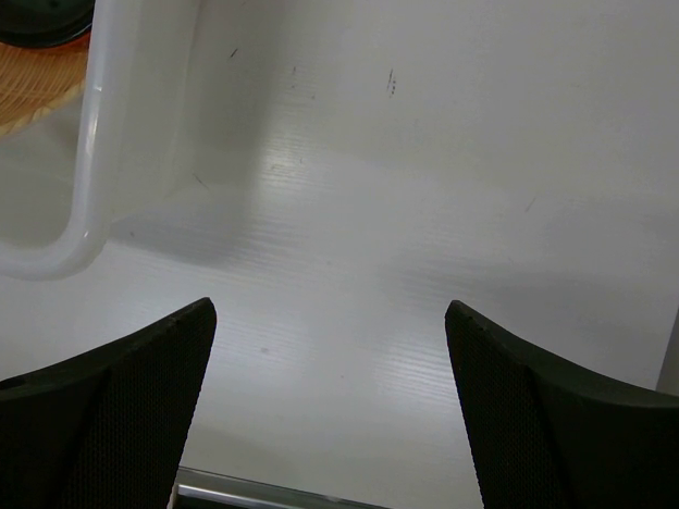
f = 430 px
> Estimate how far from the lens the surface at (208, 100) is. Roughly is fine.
~0.32 meters
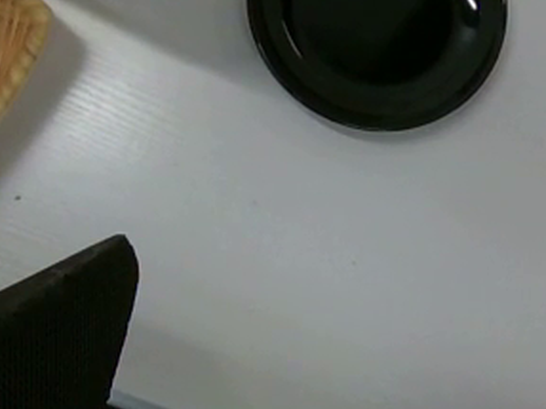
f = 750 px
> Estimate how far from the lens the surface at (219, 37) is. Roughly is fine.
~0.42 meters
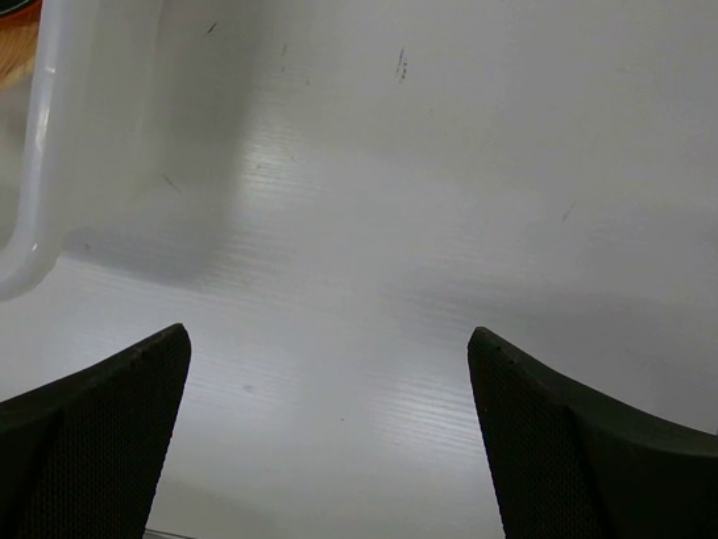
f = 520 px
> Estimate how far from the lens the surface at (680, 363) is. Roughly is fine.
~0.32 meters
